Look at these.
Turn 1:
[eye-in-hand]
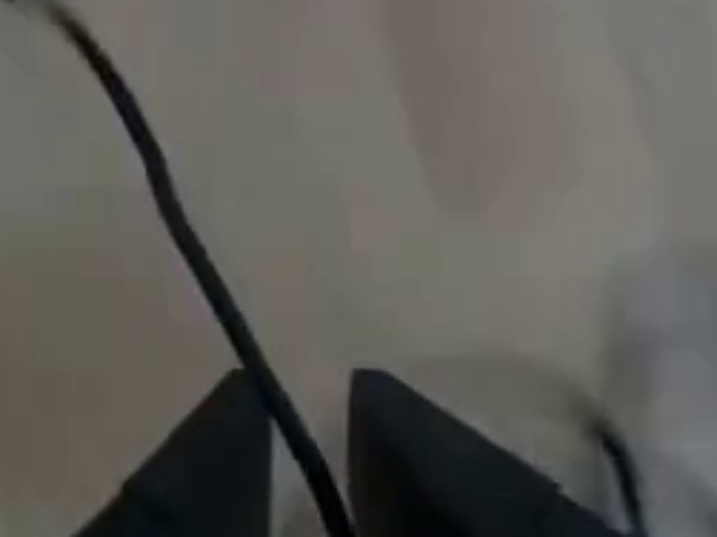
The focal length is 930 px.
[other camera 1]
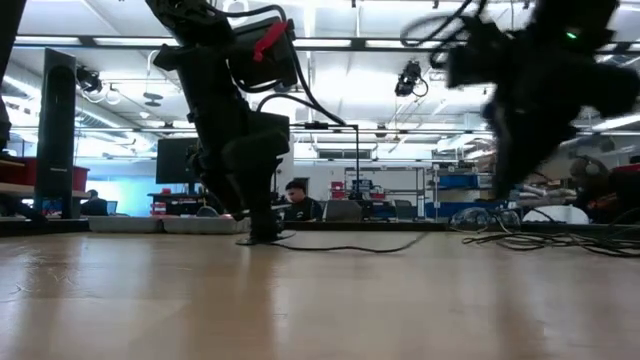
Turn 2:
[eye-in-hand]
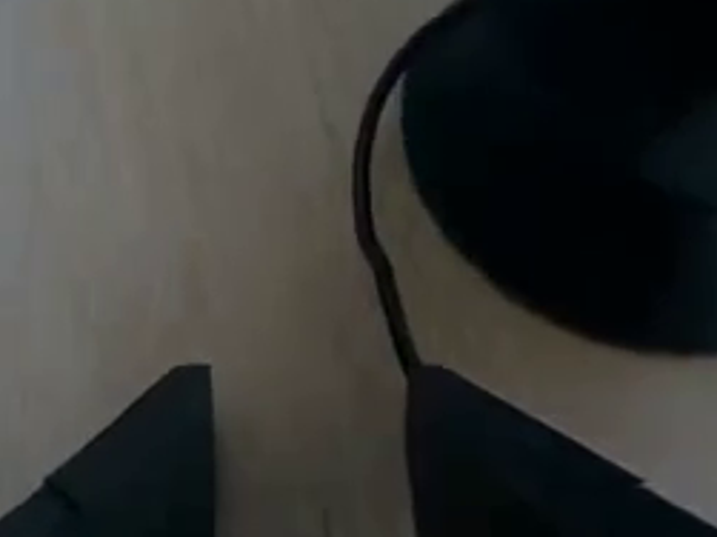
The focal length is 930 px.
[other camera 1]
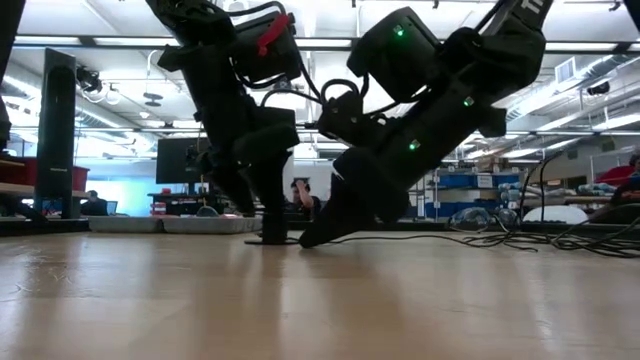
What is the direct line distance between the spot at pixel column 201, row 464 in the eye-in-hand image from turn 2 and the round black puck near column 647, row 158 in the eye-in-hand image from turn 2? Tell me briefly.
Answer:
approx 2.2 in
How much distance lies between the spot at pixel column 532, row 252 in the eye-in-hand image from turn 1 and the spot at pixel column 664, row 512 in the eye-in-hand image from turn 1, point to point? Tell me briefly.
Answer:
Roughly 2.2 in in a straight line.
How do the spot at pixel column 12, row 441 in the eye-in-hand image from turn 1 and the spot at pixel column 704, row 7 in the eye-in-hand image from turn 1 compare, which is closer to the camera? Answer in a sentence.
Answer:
The closer one is the spot at pixel column 12, row 441 in the eye-in-hand image from turn 1.
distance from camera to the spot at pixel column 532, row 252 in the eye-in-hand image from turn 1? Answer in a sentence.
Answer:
It's roughly 6.9 in from the lens.
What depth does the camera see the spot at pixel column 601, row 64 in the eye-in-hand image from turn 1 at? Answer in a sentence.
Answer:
Its depth is about 7.0 in.
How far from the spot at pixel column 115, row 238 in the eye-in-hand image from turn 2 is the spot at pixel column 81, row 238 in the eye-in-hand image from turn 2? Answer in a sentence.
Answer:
It comes to 0.2 in.
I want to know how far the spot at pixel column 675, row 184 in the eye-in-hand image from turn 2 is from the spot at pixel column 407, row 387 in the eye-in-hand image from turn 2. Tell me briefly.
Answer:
Approximately 1.5 in.
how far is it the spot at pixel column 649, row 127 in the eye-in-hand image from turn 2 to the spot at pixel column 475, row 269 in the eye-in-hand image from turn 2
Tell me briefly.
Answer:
About 1.3 in, straight-line.
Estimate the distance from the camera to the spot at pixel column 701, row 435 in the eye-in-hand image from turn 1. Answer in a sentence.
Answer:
The spot at pixel column 701, row 435 in the eye-in-hand image from turn 1 sits about 7.4 in away.
